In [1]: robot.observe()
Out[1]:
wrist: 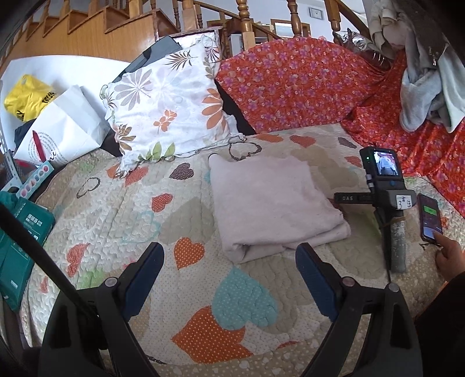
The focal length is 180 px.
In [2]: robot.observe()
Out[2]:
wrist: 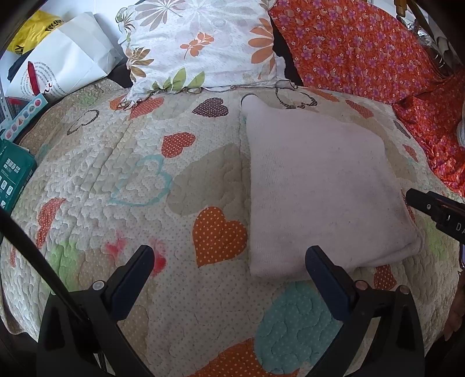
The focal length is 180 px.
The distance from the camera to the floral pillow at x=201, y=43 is 12 in.
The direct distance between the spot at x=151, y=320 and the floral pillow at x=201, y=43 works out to 20 in.
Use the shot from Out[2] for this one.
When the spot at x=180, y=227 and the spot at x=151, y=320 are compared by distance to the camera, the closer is the spot at x=151, y=320.
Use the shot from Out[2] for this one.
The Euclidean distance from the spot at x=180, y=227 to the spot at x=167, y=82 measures 15 in.
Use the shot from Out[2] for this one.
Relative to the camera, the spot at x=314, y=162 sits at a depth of 6 in.
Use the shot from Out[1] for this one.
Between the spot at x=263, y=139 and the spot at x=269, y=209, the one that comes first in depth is the spot at x=269, y=209.
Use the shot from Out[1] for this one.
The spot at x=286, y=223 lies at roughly 10 in from the camera.
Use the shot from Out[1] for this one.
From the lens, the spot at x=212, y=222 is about 13 in away.
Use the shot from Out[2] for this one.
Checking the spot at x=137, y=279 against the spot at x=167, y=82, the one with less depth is the spot at x=137, y=279.
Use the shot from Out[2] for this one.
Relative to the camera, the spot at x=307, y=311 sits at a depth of 5 in.
